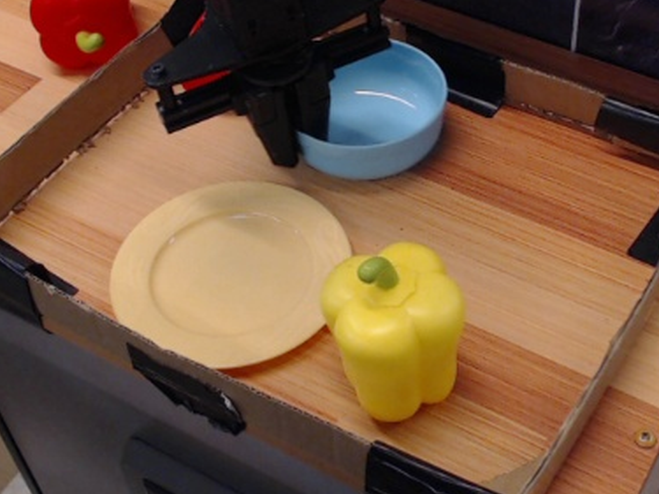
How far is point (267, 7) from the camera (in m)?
0.407
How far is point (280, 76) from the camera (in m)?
0.443
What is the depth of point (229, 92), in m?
0.435
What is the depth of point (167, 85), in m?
0.416
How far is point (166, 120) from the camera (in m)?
0.429
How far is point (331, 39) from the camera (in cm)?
45.0
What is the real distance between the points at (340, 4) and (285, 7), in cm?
3.2
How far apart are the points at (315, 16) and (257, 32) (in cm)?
3.0
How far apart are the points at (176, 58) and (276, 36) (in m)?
0.041
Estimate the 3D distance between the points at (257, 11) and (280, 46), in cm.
2.1
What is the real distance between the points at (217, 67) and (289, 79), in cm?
3.8
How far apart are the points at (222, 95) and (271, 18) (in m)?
0.043
